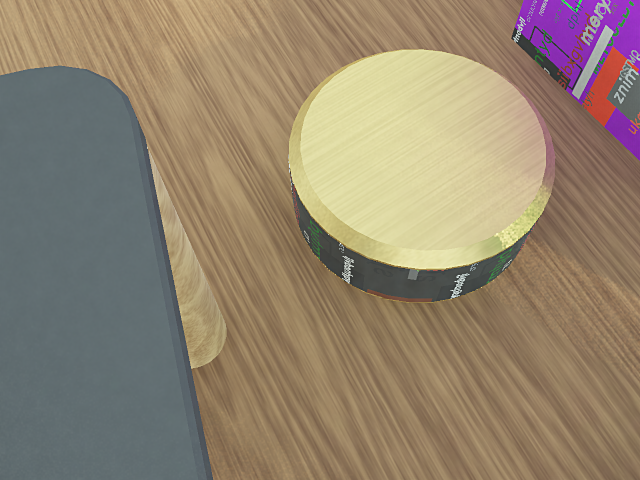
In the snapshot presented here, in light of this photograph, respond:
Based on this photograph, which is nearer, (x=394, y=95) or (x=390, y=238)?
(x=390, y=238)

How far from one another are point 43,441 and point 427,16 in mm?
238

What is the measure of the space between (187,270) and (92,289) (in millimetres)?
58

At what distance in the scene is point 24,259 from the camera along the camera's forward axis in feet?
0.336

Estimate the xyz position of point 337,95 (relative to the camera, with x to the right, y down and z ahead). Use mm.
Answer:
(6, -48, 211)

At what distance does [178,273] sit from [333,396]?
0.074 m

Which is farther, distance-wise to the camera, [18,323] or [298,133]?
[298,133]

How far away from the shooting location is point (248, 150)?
0.244 metres

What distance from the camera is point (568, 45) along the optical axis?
240mm

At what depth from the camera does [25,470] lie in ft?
0.288

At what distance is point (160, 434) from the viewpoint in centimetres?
9.0

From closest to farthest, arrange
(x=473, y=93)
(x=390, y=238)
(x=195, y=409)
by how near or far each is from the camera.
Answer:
(x=195, y=409) → (x=390, y=238) → (x=473, y=93)

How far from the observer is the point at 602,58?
0.229 meters

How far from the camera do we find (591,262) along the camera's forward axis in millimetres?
220

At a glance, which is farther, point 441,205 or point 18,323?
point 441,205

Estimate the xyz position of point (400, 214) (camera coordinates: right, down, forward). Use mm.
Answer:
(24, -8, 190)

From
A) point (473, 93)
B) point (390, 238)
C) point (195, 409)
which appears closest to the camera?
point (195, 409)

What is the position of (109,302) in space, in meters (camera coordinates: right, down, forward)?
(-0.032, 0.010, 0.099)

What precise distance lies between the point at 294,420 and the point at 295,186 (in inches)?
2.85

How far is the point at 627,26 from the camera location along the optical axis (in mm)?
212

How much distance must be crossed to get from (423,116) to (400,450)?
0.343 ft

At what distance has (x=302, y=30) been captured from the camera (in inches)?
10.72

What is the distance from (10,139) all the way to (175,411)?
0.193 ft
